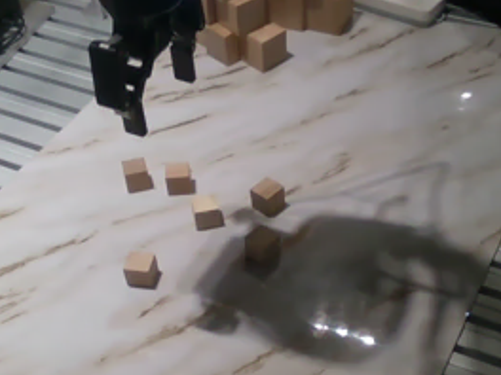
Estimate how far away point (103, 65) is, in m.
0.734
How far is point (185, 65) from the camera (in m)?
0.849
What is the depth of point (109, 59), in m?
0.726
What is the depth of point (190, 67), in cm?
84.7
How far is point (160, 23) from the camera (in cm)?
77.1
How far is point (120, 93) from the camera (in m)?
0.747
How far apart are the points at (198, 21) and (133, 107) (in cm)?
11.5
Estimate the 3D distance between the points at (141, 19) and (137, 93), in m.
0.064
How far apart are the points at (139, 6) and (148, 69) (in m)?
0.061
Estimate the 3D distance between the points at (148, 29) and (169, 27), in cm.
3.2
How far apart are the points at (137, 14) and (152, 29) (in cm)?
3.1
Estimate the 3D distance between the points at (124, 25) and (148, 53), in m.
0.034
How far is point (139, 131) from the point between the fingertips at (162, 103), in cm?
5.0
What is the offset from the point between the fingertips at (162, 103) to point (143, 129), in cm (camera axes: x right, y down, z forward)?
-1.3, 3.2, -3.7
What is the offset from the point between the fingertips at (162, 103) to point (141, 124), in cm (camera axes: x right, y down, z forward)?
-1.4, 2.8, -4.2
